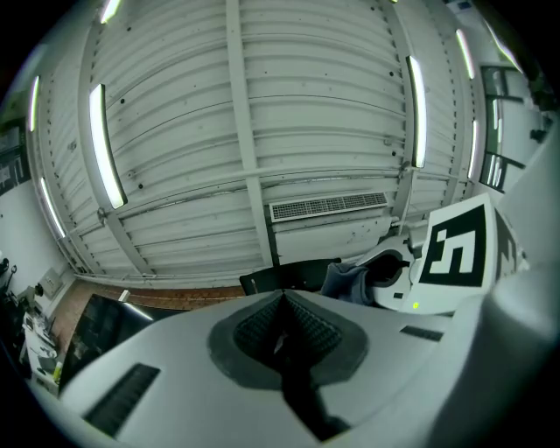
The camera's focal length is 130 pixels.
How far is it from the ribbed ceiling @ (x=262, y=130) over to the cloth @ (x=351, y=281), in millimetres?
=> approx. 1271 mm
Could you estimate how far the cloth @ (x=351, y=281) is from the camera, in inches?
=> approx. 6.1 in
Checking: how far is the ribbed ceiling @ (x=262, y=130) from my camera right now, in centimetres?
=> approx. 100.8 cm
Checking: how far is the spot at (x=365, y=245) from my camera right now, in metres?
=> approx. 1.374 m
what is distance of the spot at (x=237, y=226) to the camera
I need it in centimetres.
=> approx. 143.7 cm
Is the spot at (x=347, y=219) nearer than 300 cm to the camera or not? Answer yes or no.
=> yes
